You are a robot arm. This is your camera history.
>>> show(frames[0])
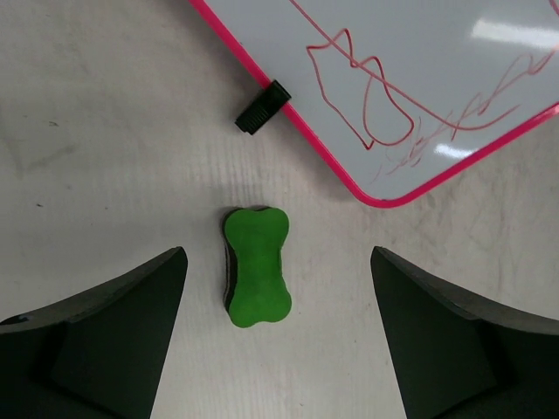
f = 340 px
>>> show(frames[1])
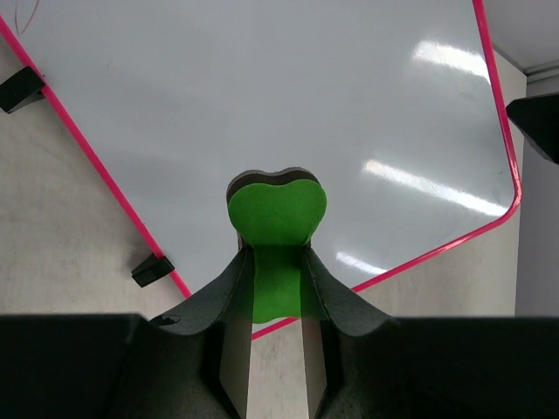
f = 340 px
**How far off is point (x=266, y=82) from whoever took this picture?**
22.8 cm

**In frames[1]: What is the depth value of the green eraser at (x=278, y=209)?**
13.1 cm

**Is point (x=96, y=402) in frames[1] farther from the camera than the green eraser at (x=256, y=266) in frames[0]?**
no

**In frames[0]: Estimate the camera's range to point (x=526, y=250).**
31.0 cm

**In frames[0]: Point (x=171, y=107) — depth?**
19.2 cm

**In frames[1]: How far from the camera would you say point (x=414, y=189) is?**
26.0 cm

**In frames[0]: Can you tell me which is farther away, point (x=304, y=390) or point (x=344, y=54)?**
point (x=304, y=390)

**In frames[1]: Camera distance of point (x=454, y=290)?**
57.5 cm

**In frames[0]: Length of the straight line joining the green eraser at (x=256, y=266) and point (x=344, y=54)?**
12.4 cm

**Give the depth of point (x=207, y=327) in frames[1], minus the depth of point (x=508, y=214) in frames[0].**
-22.9 cm

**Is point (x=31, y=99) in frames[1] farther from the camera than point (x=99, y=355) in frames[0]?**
yes

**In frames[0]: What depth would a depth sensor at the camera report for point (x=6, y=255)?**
17.6 cm

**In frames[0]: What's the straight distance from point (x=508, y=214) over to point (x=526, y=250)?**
4.5 cm

